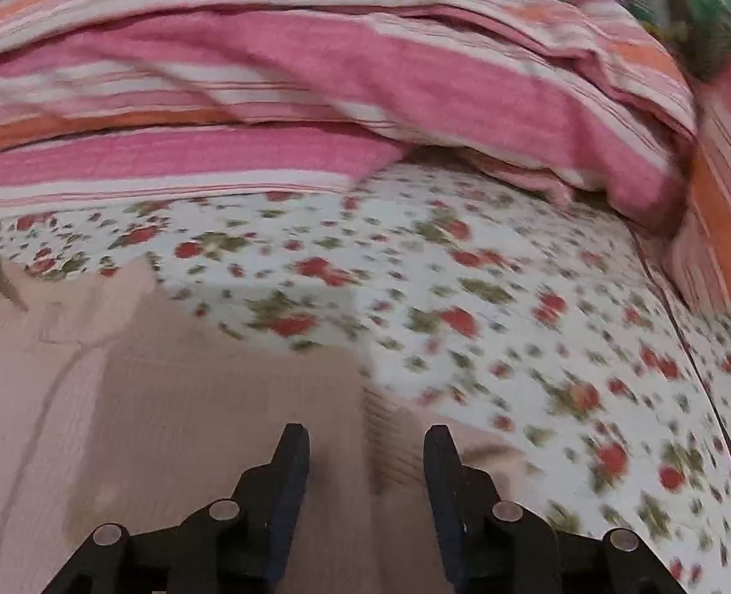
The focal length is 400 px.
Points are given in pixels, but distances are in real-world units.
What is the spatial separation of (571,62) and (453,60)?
11.0 centimetres

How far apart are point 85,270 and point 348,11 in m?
0.272

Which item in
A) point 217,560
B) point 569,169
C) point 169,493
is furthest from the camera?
point 569,169

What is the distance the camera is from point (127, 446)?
0.114 m

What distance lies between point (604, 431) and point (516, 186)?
256mm

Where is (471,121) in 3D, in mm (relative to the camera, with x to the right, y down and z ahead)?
(84, -143, 291)

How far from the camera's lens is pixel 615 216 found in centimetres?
37.2

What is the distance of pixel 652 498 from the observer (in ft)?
0.433

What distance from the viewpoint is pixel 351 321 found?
0.198m

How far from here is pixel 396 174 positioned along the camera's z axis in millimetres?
335

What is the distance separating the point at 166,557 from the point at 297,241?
20.6 cm

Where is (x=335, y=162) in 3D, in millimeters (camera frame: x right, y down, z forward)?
(-23, -107, 304)

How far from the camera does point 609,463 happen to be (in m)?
0.146

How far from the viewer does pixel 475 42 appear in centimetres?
26.9

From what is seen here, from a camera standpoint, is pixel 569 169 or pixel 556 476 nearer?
pixel 556 476

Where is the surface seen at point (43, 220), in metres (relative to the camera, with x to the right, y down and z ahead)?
(-0.260, -0.070, 0.240)

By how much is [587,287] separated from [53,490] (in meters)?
0.321

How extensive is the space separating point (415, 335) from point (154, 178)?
0.235m

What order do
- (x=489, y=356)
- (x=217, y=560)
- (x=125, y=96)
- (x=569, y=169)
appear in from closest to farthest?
(x=217, y=560)
(x=489, y=356)
(x=125, y=96)
(x=569, y=169)

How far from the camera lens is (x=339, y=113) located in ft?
0.991

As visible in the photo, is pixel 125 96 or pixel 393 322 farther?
pixel 125 96

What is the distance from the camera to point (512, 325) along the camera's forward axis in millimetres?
211

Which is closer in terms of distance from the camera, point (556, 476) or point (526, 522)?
point (526, 522)
